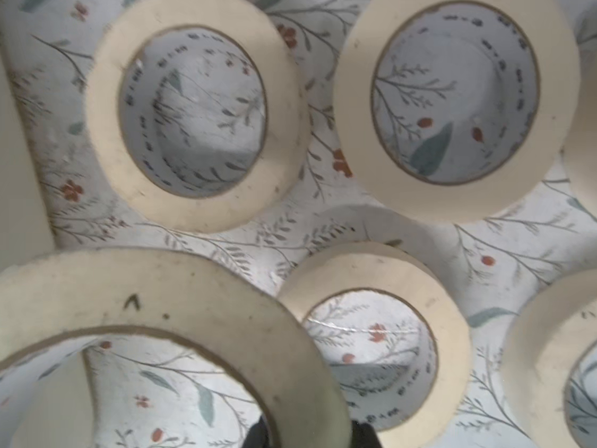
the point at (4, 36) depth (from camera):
238 mm
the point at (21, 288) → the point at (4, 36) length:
241 mm
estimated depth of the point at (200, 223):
199 mm
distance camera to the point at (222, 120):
227 mm
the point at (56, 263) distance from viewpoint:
75 mm
